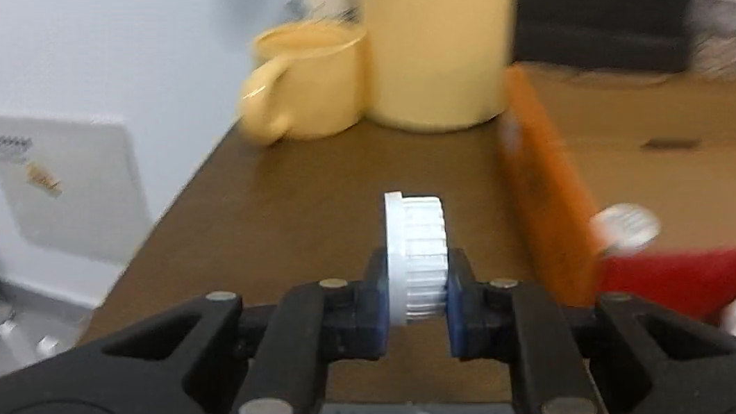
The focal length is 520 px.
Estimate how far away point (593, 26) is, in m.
0.555
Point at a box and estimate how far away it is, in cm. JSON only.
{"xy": [733, 165], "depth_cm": 41.1}
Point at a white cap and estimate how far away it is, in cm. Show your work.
Location: (413, 225)
Opposite edges: (387, 259), (447, 256)
Size in pixels = √((447 − 387)² + (259 − 256)²) = 60 px
Real size ≈ 1.5 cm
Distance = focal length × real size ÷ size in pixels = 520 × 1.5 ÷ 60 = 13.0 cm
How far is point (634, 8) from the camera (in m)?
0.541
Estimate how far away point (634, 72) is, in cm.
56.8
